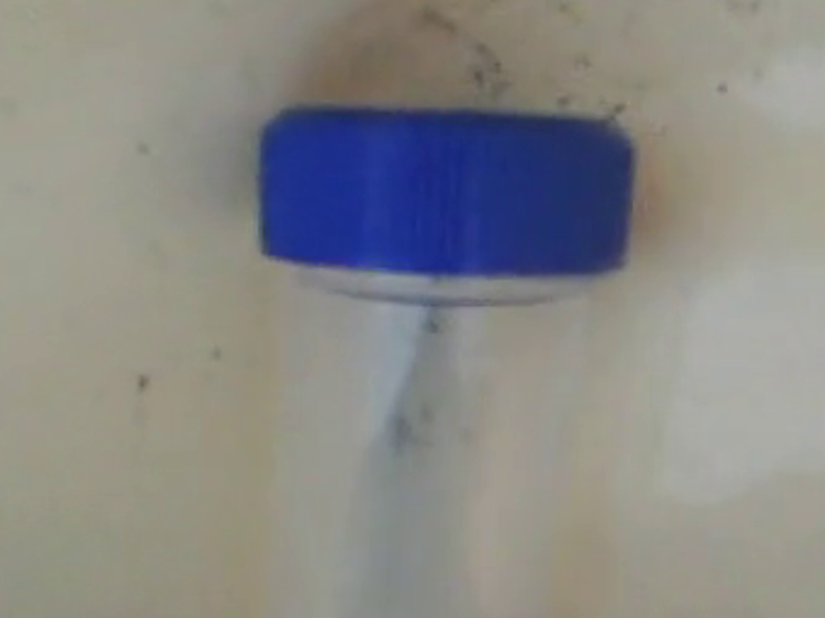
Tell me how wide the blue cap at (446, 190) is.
It measures about 1.3 centimetres.

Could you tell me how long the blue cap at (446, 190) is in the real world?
Looks like 3.2 centimetres.

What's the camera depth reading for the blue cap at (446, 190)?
The blue cap at (446, 190) sits about 9.5 centimetres away.

